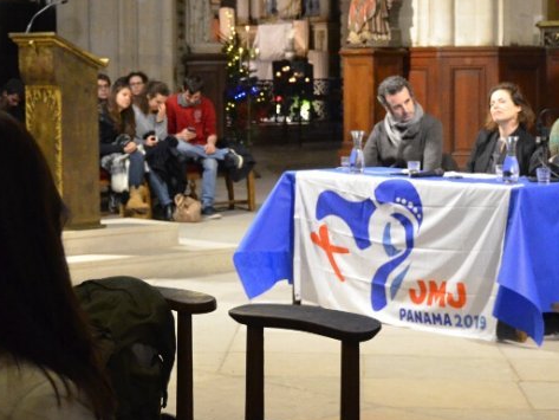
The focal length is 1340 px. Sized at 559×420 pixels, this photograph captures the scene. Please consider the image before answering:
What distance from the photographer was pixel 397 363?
241 inches

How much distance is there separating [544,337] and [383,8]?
5615 millimetres

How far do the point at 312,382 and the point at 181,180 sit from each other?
5.50 meters

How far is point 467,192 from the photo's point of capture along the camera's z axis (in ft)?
21.6

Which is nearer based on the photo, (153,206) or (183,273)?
(183,273)

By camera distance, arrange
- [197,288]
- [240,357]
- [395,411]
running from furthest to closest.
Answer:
[197,288]
[240,357]
[395,411]

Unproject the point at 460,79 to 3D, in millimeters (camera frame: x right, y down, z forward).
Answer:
(1560, -1131, 11751)

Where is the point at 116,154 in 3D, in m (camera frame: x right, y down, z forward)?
(-1.24, -0.42, 10.14)

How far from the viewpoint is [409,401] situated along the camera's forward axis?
5.44 meters

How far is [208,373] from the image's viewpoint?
5942 mm

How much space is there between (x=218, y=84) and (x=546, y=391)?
493 inches

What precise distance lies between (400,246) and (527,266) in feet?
2.52

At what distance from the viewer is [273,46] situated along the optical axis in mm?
28401

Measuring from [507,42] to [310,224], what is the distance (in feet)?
16.4

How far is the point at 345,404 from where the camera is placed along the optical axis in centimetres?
300

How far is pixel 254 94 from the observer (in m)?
22.1

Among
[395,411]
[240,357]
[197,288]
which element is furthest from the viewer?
[197,288]

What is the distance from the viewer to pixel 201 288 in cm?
810

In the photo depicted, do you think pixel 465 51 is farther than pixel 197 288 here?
Yes

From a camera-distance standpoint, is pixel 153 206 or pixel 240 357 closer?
pixel 240 357

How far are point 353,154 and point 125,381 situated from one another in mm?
4980

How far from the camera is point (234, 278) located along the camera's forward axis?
8540mm

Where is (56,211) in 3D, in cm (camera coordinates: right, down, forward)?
(-30, 0, 178)
